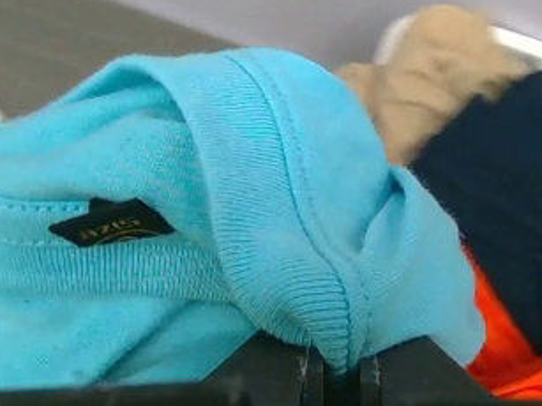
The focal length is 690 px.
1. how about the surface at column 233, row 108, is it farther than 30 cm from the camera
no
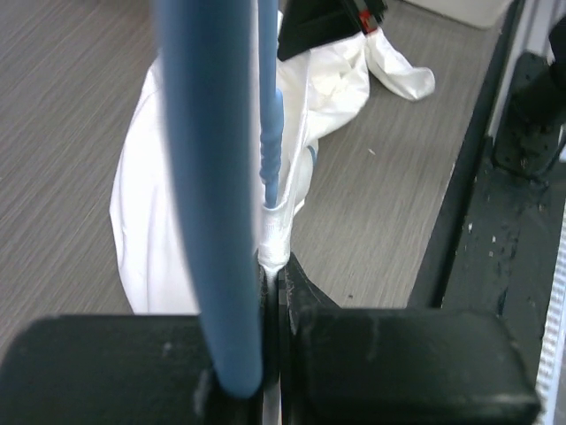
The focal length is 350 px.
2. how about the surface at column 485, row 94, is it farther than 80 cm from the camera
no
